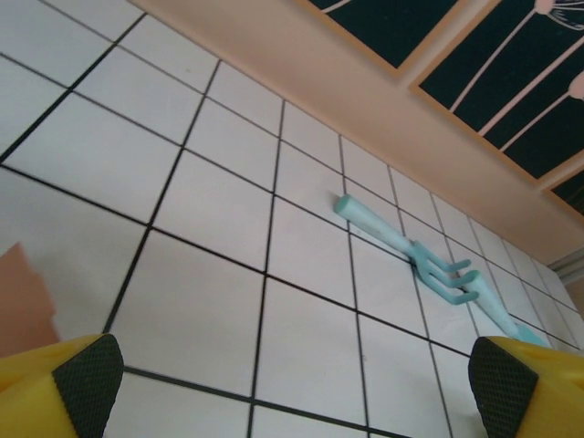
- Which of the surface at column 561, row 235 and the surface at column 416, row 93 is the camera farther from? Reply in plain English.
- The surface at column 561, row 235 is the farther one.
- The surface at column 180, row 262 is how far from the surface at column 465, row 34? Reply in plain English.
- Looks like 469 millimetres.
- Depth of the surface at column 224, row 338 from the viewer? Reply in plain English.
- Around 247 millimetres.
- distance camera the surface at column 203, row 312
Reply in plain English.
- I'd estimate 250 millimetres.
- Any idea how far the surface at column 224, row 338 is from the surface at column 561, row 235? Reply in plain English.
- 778 millimetres or so.
